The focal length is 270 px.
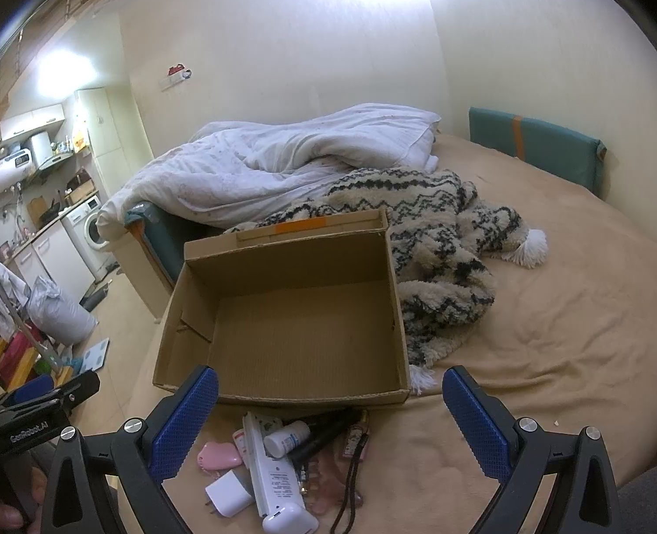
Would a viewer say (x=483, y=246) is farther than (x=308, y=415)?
Yes

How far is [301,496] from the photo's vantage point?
197mm

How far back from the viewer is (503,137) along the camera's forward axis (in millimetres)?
1061

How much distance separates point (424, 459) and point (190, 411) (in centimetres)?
24.4

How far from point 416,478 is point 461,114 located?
200.4 cm

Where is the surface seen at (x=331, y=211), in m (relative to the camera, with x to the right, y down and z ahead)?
(0.006, -0.113, 0.543)

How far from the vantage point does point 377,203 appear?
0.53 meters

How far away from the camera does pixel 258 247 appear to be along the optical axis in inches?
13.10

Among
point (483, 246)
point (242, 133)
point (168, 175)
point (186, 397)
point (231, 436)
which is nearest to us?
point (186, 397)

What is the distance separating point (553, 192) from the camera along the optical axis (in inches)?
26.00

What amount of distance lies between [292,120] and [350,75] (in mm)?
496

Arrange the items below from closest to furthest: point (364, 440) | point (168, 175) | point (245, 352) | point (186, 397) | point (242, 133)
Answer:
1. point (186, 397)
2. point (364, 440)
3. point (245, 352)
4. point (168, 175)
5. point (242, 133)

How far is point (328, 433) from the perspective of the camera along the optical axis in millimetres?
249

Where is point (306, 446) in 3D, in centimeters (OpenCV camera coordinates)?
(-2.4, 18.5, 23.4)

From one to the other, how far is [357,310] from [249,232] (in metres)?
0.28

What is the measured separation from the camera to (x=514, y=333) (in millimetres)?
301

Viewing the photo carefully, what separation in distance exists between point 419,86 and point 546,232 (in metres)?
1.55

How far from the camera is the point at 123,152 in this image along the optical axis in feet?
8.43

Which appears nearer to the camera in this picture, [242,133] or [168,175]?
[168,175]

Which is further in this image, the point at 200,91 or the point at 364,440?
the point at 200,91

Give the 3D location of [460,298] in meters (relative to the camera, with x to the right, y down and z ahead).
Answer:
(0.169, 0.038, 0.315)

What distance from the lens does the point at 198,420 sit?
0.269ft

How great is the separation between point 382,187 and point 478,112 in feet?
3.93
